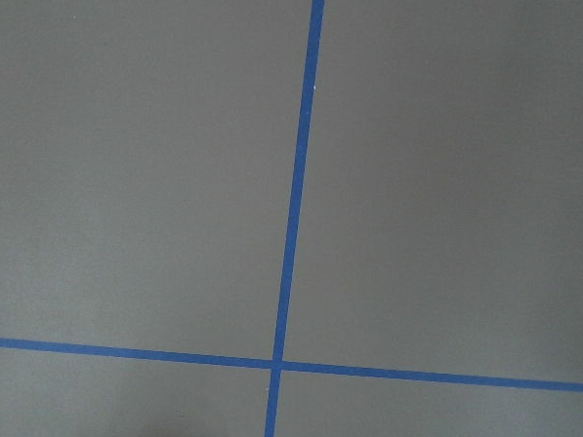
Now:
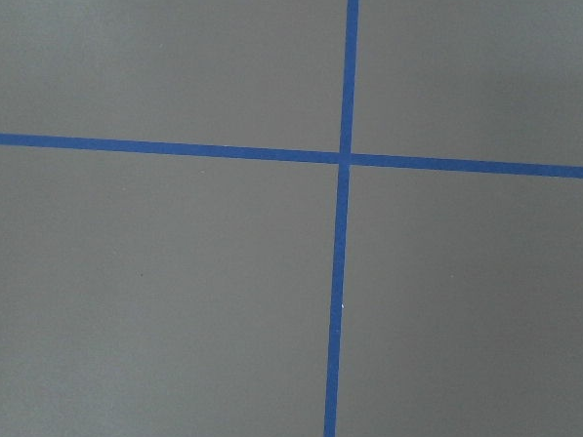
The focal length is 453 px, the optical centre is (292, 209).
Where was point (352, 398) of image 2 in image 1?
[317, 181]
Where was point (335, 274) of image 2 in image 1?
[308, 55]
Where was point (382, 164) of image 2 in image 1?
out of view
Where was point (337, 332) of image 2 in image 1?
[306, 116]
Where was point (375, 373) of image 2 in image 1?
[341, 158]
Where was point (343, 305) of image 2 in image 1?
[314, 89]
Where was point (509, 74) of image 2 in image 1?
out of view
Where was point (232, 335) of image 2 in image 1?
[201, 114]
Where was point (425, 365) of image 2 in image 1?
[389, 152]
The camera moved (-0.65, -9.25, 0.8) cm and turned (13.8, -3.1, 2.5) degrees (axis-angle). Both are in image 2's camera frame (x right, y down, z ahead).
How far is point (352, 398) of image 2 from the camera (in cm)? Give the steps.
Same point in image 1: (317, 181)
Lens distortion: small
Corrected for the turn = (317, 181) rotated by (-13.8, 3.1, -2.5) degrees = (343, 289)
Parallax in y = 289 - 398 = -109 px
Pixels from centre = 289 - 209 = 80 px
Depth = (focal length * move down - pixels from centre * move ahead) / parallax = (453 * (-9.25) - 80 * 0.8) / (-109) = (-4190.25 - 64) / (-109) = -4254.25 / (-109) = 39.0 cm
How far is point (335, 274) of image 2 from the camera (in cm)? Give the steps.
Same point in image 1: (308, 55)
Lens distortion: small
Corrected for the turn = (308, 55) rotated by (-13.8, 3.1, -2.5) degrees = (327, 168)
Parallax in y = 168 - 274 = -106 px
Pixels from centre = 168 - 209 = -41 px
Depth = (focal length * move down - pixels from centre * move ahead) / parallax = (453 * (-9.25) - (-41) * 0.8) / (-106) = (-4190.25 - (-32.8)) / (-106) = -4157.45 / (-106) = 39.2 cm
